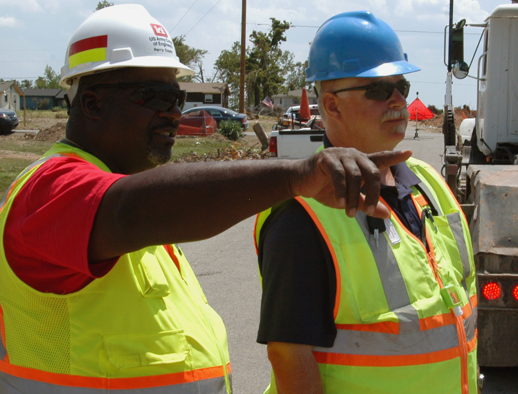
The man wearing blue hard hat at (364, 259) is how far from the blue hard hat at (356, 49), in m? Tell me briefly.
Best guess: 0.54 meters.
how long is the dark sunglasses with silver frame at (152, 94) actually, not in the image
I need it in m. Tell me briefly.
That's around 0.20 meters.
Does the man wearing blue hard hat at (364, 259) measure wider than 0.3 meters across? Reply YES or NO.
YES.
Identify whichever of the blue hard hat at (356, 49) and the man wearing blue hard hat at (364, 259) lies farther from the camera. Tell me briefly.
The blue hard hat is more distant.
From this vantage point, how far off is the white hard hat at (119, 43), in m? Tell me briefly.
Its depth is about 1.68 meters.
